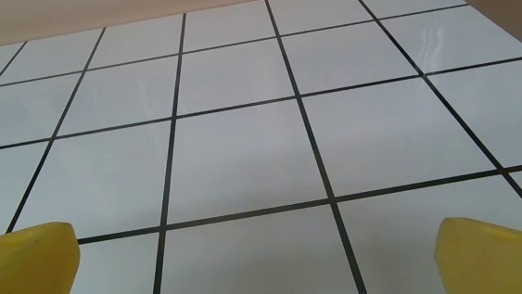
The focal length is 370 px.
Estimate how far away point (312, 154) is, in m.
0.241
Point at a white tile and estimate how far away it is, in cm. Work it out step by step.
Position in the image: (273, 268)
Edge pixels: (164, 264), (348, 264)
Span in the image = 348 - 164 = 184 px
Real span ≈ 9.6 cm
Depth = focal length * real span / span in the image = 370 * 9.6 / 184 = 19.3 cm
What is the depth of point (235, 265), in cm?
18.9
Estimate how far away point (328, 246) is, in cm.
19.0
